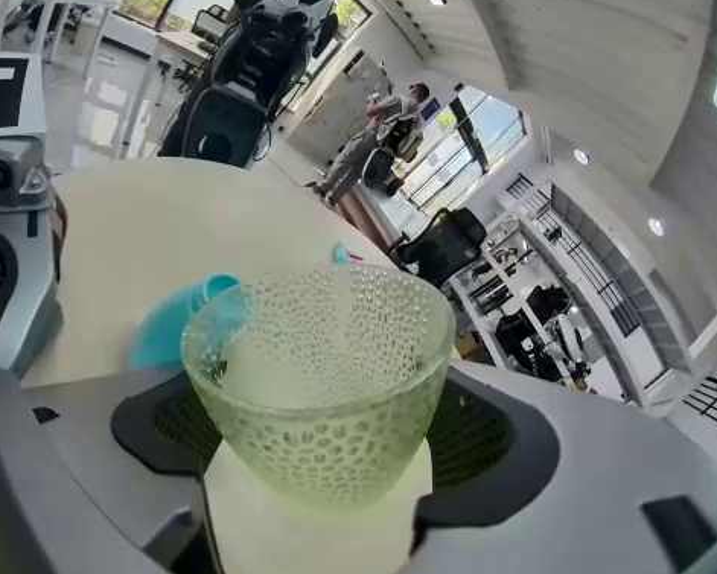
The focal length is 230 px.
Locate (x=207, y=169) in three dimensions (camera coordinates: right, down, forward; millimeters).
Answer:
(-275, -210, 328)

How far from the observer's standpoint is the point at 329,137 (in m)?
3.563

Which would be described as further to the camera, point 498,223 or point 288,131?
point 288,131

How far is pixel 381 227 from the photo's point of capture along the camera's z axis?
9.984 feet

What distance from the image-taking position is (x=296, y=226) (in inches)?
17.58

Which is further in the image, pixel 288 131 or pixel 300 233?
pixel 288 131

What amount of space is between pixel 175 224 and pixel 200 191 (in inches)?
3.84

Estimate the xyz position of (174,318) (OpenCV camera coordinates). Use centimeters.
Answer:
(-10.4, 2.3, 10.8)

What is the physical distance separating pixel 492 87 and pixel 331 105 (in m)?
2.509

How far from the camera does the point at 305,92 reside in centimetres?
297.0

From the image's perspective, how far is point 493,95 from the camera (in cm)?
228.7

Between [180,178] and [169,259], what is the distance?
0.169 meters

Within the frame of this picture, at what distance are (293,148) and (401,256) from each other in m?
3.057

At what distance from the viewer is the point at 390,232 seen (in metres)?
3.124

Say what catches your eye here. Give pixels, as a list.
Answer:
- cup (321, 382)

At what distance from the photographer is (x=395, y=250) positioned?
5.858 ft

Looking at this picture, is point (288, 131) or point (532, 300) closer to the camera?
point (532, 300)

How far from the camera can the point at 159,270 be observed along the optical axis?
7.44 inches
